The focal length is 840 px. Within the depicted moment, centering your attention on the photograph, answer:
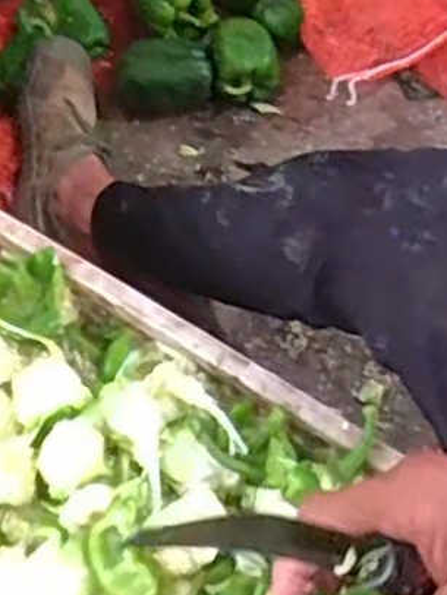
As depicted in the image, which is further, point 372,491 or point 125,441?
point 125,441

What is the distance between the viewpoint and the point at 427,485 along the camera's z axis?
0.374 metres

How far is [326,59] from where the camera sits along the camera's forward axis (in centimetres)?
90.7

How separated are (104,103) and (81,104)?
0.055 meters

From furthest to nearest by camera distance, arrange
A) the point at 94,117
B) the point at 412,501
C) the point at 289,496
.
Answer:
the point at 94,117 → the point at 289,496 → the point at 412,501

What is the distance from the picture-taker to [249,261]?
68.5 cm

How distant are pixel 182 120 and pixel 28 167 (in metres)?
0.194

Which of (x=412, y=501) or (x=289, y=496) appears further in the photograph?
(x=289, y=496)

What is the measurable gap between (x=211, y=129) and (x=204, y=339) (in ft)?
1.465

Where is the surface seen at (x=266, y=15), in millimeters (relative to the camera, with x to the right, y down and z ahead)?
(50, -337, 968)

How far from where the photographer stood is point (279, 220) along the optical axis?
0.654 meters

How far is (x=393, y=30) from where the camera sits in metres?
0.921

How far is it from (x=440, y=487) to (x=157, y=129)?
2.243 ft

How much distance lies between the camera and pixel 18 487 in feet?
1.879

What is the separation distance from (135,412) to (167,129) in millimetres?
483

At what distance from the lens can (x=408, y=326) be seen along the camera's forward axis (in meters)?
0.556

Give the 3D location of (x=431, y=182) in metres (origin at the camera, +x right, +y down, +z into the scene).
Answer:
(0.140, -0.077, 0.552)

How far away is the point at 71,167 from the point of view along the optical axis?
0.862 metres

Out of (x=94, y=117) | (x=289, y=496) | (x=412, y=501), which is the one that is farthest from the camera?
(x=94, y=117)

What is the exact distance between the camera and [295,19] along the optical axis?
36.84 inches

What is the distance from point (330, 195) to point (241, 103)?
386 millimetres

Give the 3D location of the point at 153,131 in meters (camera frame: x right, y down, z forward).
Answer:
(-0.083, -0.195, 0.975)
